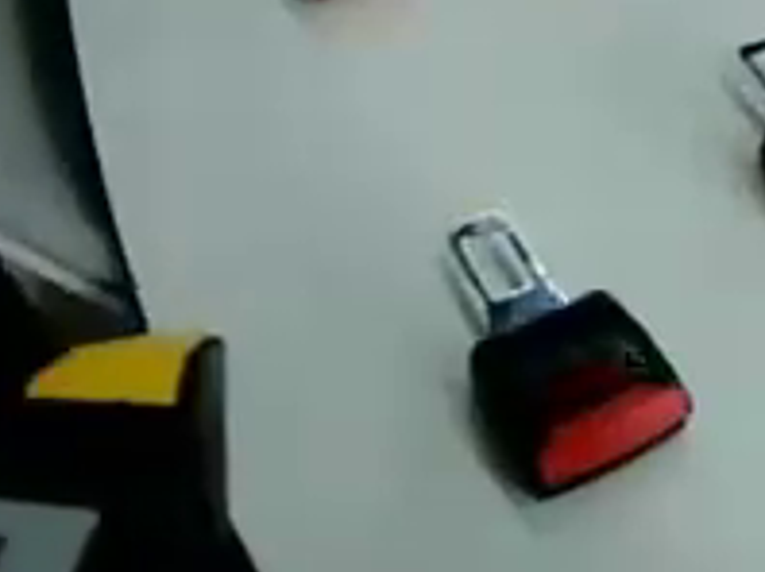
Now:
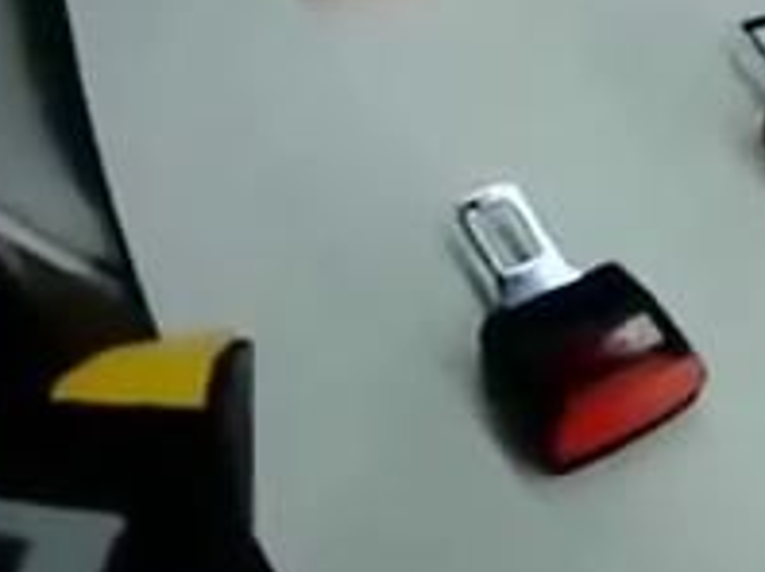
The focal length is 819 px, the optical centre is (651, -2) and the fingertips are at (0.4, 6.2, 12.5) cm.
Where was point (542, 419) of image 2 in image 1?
[530, 444]
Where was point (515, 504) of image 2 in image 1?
[504, 528]
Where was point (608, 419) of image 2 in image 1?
[595, 445]
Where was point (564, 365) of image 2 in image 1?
[552, 391]
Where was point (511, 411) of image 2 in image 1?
[500, 436]
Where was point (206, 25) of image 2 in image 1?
[211, 50]
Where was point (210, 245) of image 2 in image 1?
[210, 268]
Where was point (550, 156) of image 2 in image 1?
[545, 181]
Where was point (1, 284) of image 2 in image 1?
[6, 304]
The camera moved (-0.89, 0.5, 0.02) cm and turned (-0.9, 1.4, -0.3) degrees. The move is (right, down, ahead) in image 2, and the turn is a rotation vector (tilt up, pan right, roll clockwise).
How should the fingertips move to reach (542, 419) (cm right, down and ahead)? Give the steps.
Same point in image 1: (530, 444)
Lens distortion: too large to triangulate
Estimated depth ≈ 18.7 cm
Right of the camera ≈ -2.7 cm
Down from the camera ≈ 10.7 cm
Offset = (right, down, depth) - fingertips = (-2.7, 10.7, 18.7) - (0.4, 6.2, 12.5) = (-3.1, 4.5, 6.2) cm
Between the fingers? no
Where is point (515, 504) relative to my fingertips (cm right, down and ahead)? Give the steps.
Same point in image 1: (504, 528)
Lens distortion: too large to triangulate
Estimated depth ≈ 18.6 cm
Right of the camera ≈ -3.6 cm
Down from the camera ≈ 13.5 cm
Offset = (right, down, depth) - fingertips = (-3.6, 13.5, 18.6) - (0.4, 6.2, 12.5) = (-4.0, 7.3, 6.1) cm
Between the fingers? no
